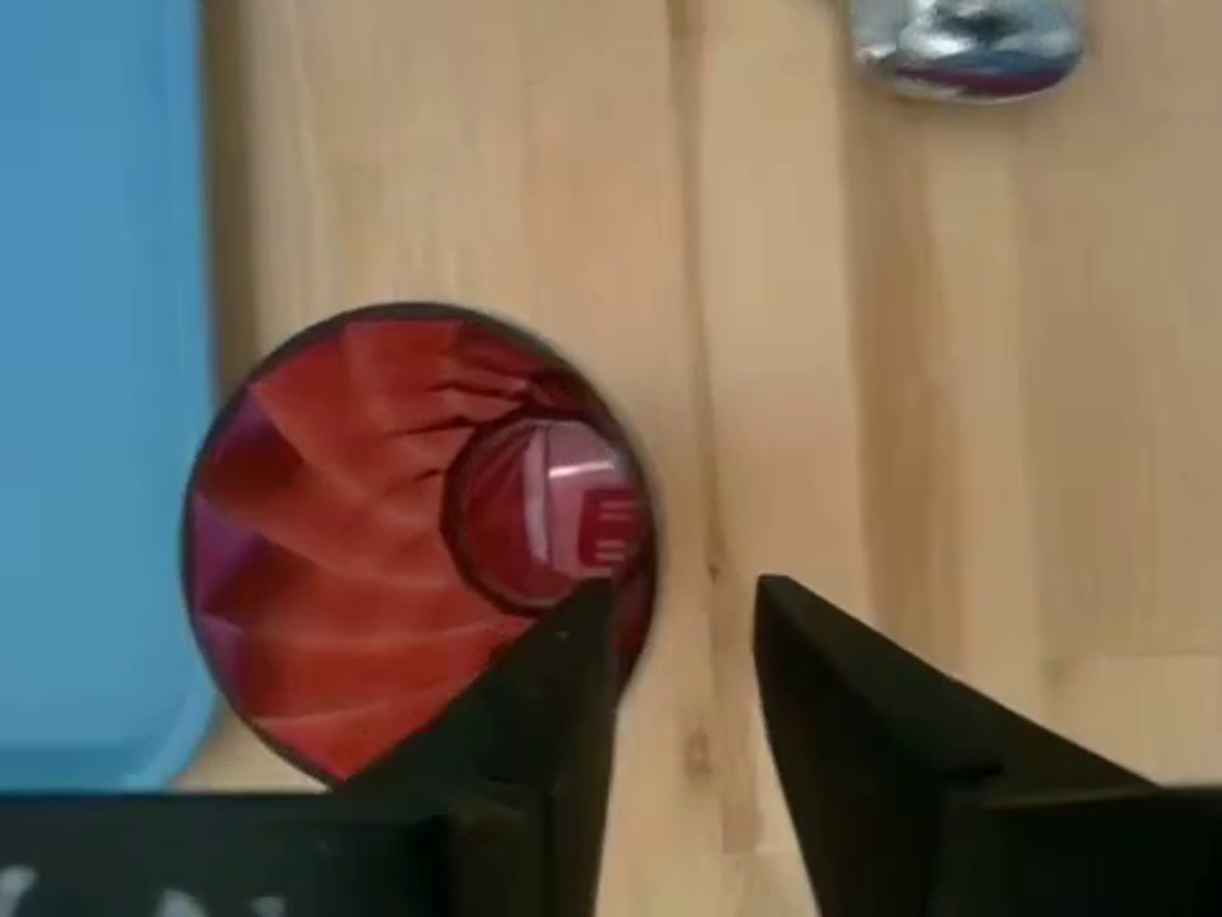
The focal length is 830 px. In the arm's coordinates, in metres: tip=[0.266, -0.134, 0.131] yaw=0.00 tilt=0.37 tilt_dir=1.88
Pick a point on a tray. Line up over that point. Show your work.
Tray: pixel (3, 301)
Spot straight below the gripper: (709, 529)
Offset right in the image ≈ -0.239 m
Offset up in the image ≈ 0.078 m
Image right, in the arm's axes = (cos(yaw), sin(yaw)) = (cos(0.00), sin(0.00)) = (1.000, 0.000)
Image up, in the arm's axes = (-sin(yaw), cos(yaw)) = (0.000, 1.000)
Move = offset right × image right + offset up × image up = -0.239 × (1.000, 0.000) + 0.078 × (0.000, 1.000) = (-0.239, 0.078) m
New position = tip + move = (0.266, -0.134) + (-0.239, 0.078) = (0.027, -0.056) m
Distance to move = √((-0.239)² + 0.078²) = 0.251 m
Lined up to begin with (within 0.02 m)? 0.251 ≥ 0.02, so no
